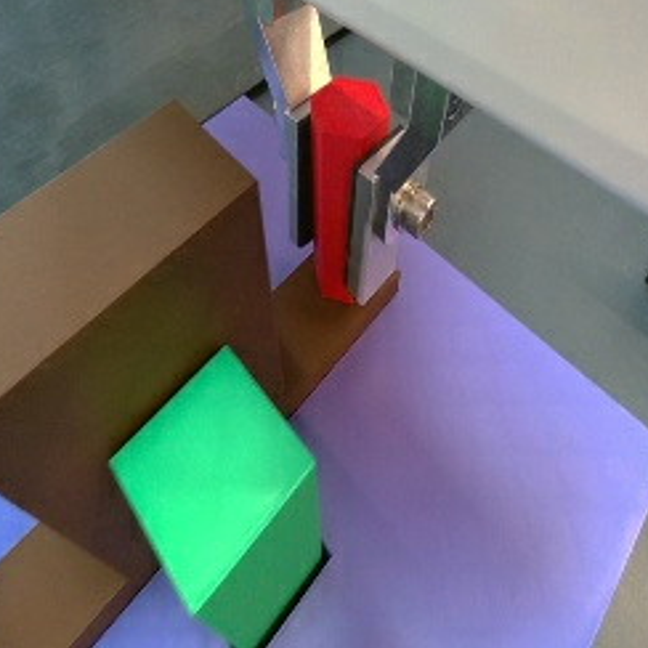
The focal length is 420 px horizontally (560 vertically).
(1) Give the depth of the point at (548, 171) relative to the camera.
a) 284 mm b) 566 mm
Solution: a
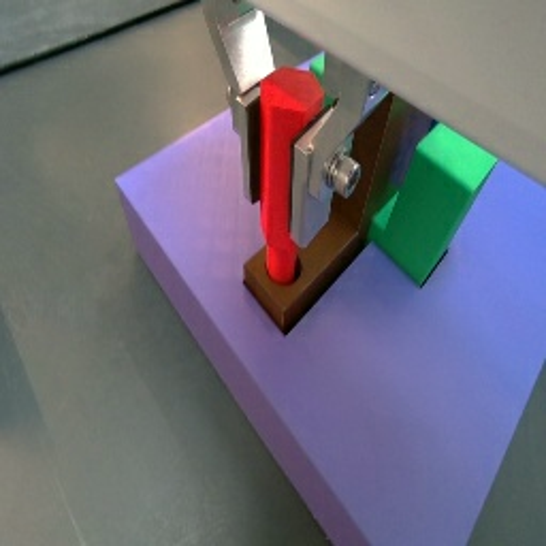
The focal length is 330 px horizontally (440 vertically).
(2) Give the depth of the point at (43, 195) relative to the camera.
a) 513 mm b) 77 mm c) 144 mm d) 272 mm
Solution: d
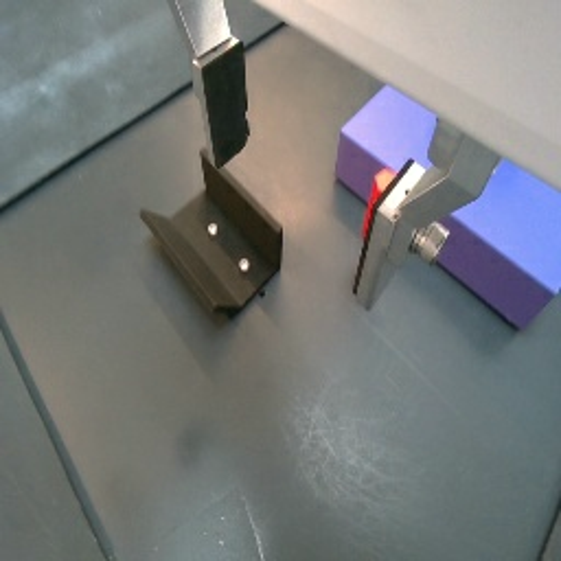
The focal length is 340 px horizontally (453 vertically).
(3) Give the depth of the point at (235, 351) relative to the camera.
a) 318 mm b) 684 mm c) 1471 mm
Solution: a
